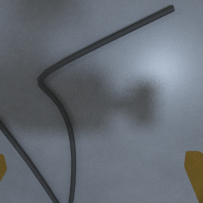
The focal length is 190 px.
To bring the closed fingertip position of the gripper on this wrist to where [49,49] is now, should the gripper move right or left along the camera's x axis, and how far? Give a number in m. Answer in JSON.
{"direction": "left", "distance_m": 0.038}

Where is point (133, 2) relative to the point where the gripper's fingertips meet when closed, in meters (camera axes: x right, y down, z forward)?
(0.027, -0.106, 0.030)

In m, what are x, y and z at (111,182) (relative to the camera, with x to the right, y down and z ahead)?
(0.010, 0.081, 0.186)

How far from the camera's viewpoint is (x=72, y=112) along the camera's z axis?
16.6cm

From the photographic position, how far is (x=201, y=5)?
13.2 cm

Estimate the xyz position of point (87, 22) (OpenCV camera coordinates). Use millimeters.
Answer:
(-10, -60, 142)

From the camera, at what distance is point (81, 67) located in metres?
0.153

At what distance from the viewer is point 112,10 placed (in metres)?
0.138

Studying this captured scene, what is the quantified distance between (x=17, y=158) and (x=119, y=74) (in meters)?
0.128

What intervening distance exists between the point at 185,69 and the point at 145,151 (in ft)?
0.269

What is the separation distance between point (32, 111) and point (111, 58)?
8.5cm

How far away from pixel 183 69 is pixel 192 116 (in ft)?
0.142

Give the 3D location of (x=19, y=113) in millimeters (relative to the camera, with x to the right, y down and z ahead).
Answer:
(-73, 11, 171)

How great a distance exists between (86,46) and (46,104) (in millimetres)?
62

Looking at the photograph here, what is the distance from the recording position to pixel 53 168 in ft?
0.611

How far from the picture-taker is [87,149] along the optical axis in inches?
6.95

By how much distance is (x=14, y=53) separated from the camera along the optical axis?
0.154m

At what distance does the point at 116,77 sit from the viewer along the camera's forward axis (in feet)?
0.502

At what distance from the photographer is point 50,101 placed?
165 mm

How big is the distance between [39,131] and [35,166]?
0.130 feet
